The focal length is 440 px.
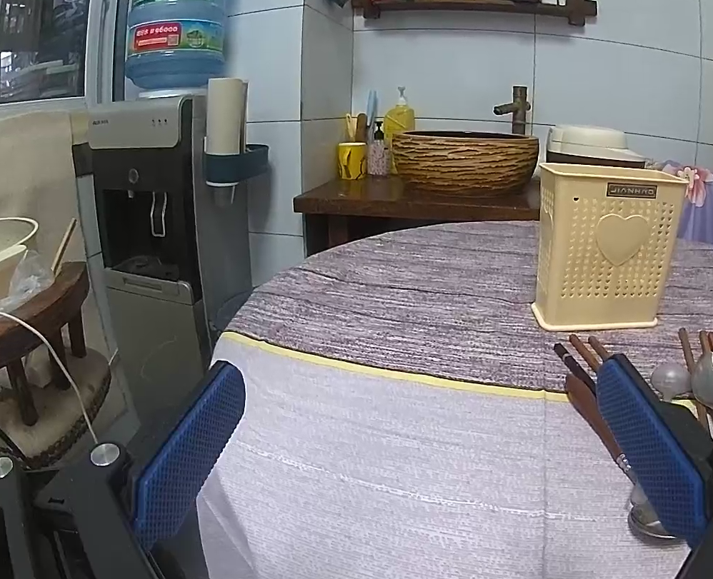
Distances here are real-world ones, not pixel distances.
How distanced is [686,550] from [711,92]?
1522 millimetres

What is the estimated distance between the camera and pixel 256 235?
1196 millimetres

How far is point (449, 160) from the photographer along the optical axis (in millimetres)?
946

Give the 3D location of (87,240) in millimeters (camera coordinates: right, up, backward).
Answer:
(-711, 102, -989)

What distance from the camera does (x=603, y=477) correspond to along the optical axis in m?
0.22

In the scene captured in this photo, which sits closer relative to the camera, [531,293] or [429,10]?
[531,293]

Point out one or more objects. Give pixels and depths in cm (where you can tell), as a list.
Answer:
- cream perforated utensil holder (606, 249): 35.4 cm
- spoons (709, 378): 25.2 cm
- basin (466, 160): 93.3 cm
- water dispenser (148, 200)

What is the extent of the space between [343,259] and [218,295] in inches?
22.76

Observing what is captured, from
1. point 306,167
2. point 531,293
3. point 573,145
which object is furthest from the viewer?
point 306,167

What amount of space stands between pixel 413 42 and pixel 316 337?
1194 mm

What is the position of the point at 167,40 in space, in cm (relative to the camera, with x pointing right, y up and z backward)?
(-45.2, 53.9, -81.0)

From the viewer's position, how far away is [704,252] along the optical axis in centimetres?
54.9

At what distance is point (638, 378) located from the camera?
0.280 ft

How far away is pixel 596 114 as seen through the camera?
3.801 feet

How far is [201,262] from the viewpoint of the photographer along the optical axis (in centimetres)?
98.5

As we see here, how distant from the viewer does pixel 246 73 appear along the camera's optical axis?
102.6 centimetres

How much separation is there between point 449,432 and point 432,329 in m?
0.15

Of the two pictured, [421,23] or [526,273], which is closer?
[526,273]
